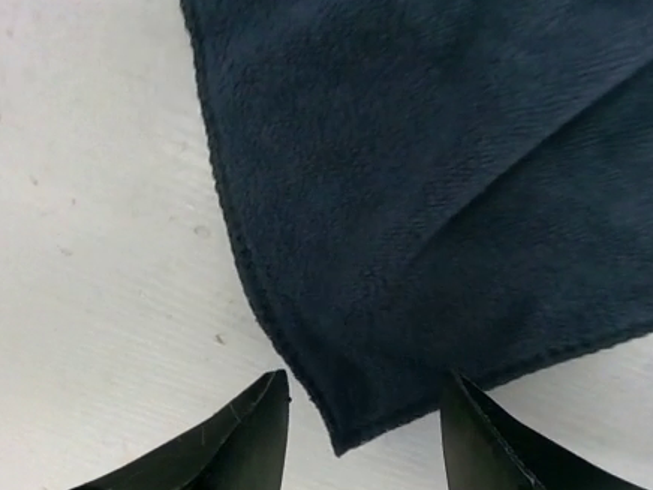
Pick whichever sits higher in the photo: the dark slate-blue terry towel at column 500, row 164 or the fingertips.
the dark slate-blue terry towel at column 500, row 164
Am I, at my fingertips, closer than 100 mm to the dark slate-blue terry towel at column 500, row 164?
yes
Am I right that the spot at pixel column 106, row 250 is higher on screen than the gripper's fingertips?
yes
